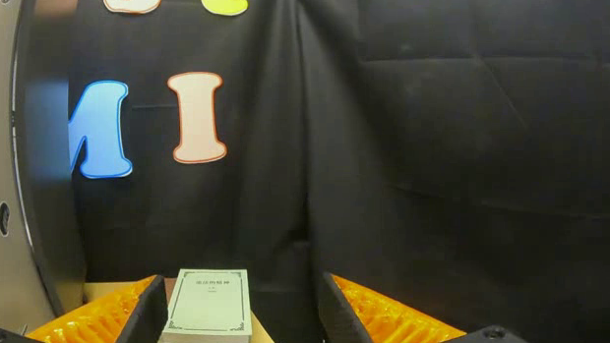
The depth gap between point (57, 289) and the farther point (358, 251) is 51.5 centimeters.
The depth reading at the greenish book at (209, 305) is 54.5 centimeters.
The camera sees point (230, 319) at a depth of 51.1 centimeters.
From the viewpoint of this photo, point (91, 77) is 66.6 centimeters away.
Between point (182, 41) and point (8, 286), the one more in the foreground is point (8, 286).
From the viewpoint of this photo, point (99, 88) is 68.1 centimeters away.
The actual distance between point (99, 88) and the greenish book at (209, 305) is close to 68.0 centimeters.
